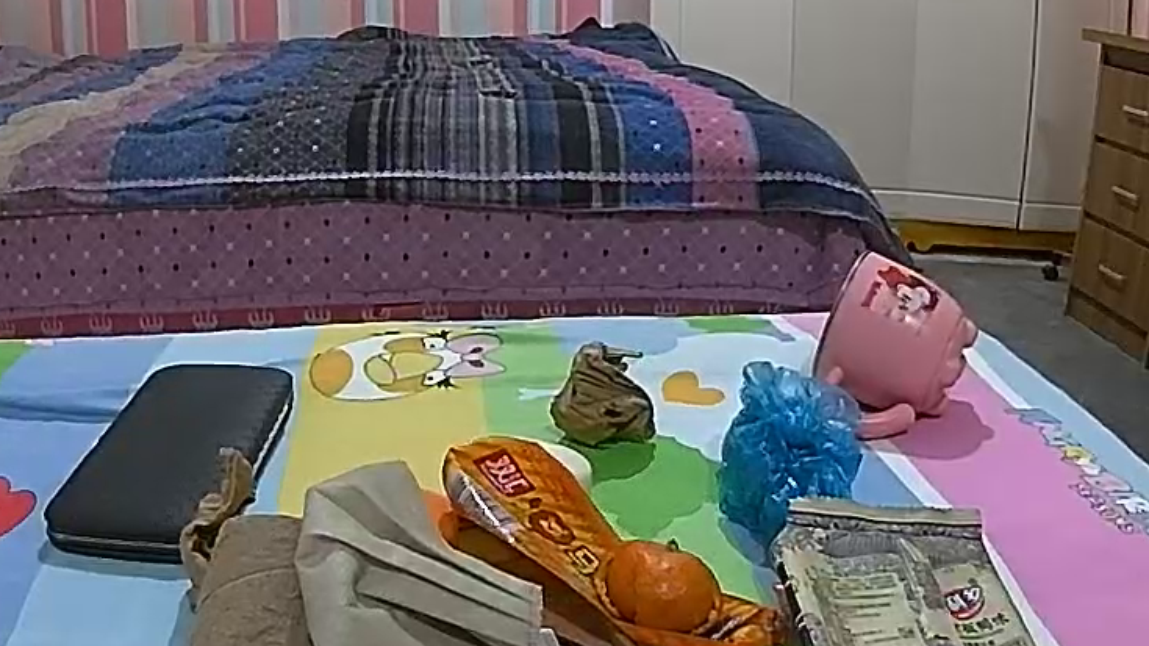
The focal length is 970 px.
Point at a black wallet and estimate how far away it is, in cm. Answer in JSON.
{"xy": [174, 460], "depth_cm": 42.1}
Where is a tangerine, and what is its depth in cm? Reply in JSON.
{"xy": [666, 585], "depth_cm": 32.0}
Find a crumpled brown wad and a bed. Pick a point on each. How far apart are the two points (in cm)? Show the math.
Crumpled brown wad: pixel (604, 398), depth ≈ 44.7 cm
Bed: pixel (244, 186), depth ≈ 118.8 cm
Gap in the image plane ≈ 44.4 cm
Depth gap = 118.8 - 44.7 = 74.1 cm
Straight-line distance = √(gap in the image plane² + depth gap²) = √(44.4² + 74.1²) = 86.4 cm
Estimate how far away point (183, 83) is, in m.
1.674
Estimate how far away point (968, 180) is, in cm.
257.1
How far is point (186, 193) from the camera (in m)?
1.188
